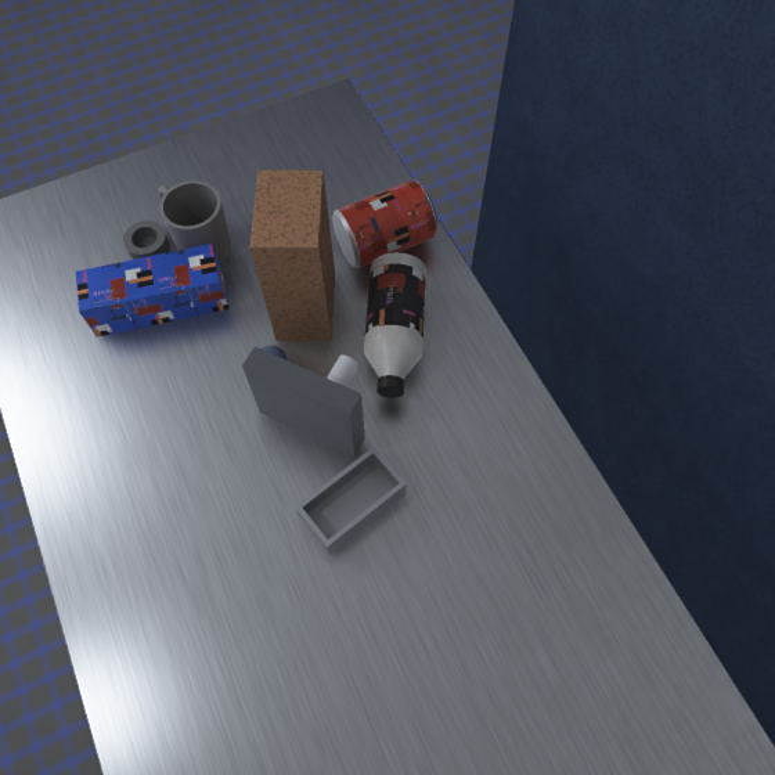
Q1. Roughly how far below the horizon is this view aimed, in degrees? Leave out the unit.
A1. 64

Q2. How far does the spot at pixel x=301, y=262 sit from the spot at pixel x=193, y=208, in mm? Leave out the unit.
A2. 253

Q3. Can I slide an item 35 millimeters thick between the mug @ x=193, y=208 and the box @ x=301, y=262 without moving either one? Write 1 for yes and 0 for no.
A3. 1

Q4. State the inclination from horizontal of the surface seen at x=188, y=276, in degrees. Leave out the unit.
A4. 0

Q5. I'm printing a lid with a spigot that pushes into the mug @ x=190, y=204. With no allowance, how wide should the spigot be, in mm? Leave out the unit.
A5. 62

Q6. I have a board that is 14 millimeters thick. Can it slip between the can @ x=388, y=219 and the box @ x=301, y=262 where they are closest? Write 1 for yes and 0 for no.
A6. 1

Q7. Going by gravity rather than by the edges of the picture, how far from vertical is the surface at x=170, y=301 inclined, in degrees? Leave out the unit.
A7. 0

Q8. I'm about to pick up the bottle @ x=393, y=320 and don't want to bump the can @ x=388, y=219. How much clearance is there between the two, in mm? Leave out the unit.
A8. 10

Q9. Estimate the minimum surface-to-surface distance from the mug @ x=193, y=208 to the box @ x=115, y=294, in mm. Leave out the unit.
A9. 7

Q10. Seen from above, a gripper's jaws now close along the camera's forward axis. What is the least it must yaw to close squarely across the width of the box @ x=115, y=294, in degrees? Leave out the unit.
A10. 14

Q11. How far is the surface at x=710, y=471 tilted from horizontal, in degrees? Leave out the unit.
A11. 90

